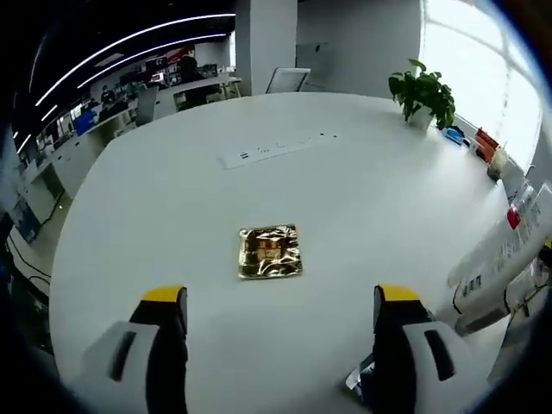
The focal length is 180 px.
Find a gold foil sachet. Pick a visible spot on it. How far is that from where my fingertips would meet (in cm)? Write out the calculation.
Where the fingertips would meet: at (276, 276), depth ≈ 12.4 cm
Gold foil sachet: at (271, 252), depth ≈ 18.9 cm
Ahead = object depth − fingertip depth = 18.9 − 12.4 = 6.5 cm
Right of the fingertips ≈ -0.6 cm
Down from the fingertips ≈ -0.2 cm
Distance = √(ahead² + right² + down²) = √(6.5² + (-0.6)² + (-0.2)²) = 6.5 cm
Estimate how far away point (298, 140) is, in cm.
38.4
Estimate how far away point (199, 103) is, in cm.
265.7
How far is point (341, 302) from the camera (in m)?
0.15
